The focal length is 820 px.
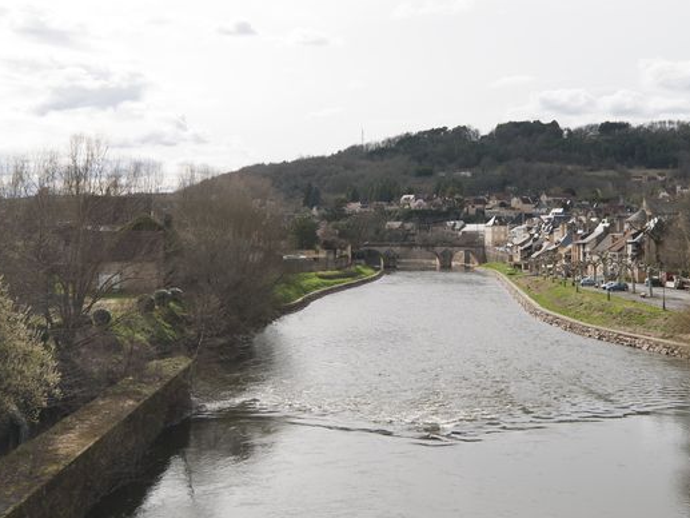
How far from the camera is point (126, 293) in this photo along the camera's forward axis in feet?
141

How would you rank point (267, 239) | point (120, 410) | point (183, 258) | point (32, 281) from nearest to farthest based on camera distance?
point (120, 410) < point (32, 281) < point (183, 258) < point (267, 239)

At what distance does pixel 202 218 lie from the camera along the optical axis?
4633cm

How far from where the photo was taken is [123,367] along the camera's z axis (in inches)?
1094

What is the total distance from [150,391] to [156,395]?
0.32 meters

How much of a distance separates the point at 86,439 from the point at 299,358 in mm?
18882

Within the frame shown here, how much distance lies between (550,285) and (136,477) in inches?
1960

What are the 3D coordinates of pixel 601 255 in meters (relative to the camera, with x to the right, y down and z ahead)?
(22.47, -0.28, 70.33)

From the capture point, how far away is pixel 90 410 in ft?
72.6

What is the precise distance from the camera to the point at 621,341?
130 ft

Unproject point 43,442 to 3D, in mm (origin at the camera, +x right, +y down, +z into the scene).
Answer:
(-6481, 3974, 18858)

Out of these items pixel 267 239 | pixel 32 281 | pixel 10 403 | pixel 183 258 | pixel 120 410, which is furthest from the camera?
pixel 267 239

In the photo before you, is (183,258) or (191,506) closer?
(191,506)

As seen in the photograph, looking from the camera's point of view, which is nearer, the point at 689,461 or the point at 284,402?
the point at 689,461

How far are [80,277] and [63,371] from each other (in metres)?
4.72

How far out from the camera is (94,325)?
31.3m

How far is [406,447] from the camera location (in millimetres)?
22048

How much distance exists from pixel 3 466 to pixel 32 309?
11.6 meters

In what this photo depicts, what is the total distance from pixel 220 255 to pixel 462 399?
16809mm

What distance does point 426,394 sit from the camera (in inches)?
1131

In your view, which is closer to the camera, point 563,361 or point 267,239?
point 563,361

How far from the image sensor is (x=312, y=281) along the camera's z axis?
74.5m

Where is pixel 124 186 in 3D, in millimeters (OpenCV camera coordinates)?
(-8948, -3015, 35029)
